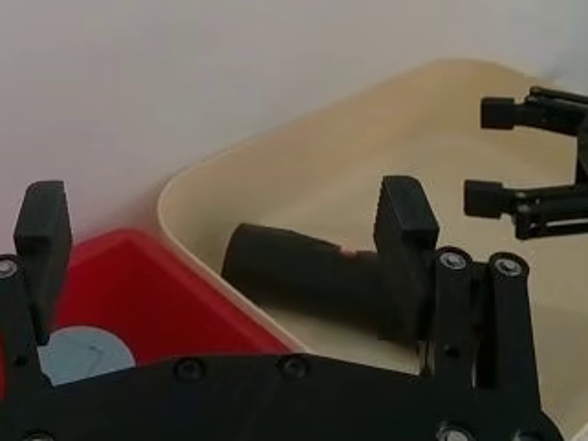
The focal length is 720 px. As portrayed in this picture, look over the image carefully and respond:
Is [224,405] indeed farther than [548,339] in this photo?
No

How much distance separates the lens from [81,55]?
344 millimetres

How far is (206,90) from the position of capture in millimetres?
426

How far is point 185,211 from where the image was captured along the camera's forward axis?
0.448 m

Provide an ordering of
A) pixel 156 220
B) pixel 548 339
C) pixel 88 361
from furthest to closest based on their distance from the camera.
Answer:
pixel 548 339 > pixel 156 220 > pixel 88 361

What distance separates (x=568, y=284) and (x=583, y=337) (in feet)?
0.176

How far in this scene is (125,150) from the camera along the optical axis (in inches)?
15.72

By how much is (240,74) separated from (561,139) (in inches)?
11.59

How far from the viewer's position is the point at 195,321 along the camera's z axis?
1.259ft

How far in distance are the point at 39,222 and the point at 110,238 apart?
247 millimetres

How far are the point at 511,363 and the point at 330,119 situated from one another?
411 millimetres

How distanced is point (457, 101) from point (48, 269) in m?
0.539

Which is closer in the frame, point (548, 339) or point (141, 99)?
point (141, 99)

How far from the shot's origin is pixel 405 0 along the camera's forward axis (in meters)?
0.543

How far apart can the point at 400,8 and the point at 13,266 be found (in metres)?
0.449

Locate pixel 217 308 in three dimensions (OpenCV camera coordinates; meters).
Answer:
(-0.040, 0.044, 0.374)

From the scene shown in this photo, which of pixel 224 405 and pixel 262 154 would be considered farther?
pixel 262 154

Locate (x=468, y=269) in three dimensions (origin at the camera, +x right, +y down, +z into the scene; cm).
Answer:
(3.5, 1.0, 15.7)

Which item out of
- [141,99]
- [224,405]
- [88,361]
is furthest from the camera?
[141,99]

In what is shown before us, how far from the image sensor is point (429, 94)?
0.628 metres

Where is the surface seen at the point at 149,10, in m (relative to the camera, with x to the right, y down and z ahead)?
(-0.076, -0.110, 0.363)

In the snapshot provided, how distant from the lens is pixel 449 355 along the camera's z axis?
14.5cm

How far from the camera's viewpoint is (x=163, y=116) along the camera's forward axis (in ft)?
1.345
